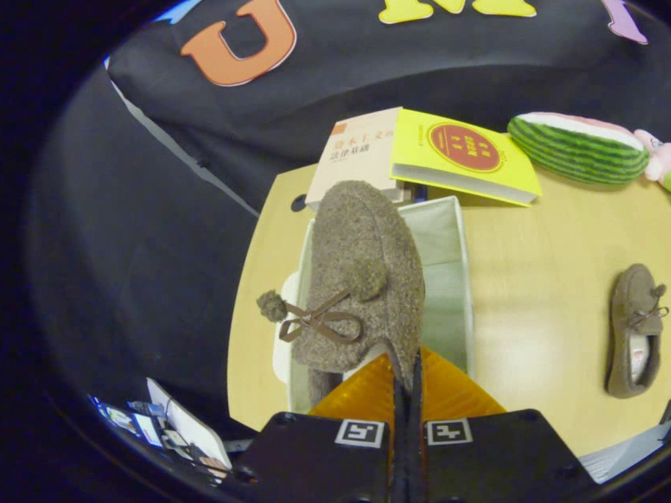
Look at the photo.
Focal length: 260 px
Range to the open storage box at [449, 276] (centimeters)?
~36.1 cm
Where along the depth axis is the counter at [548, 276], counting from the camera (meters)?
~0.284 m
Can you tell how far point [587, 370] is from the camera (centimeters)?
~18.0 cm
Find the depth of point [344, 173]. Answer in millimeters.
~421 mm
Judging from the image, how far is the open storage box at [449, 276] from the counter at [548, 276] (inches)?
~6.4 in
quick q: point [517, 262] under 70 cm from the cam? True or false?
true
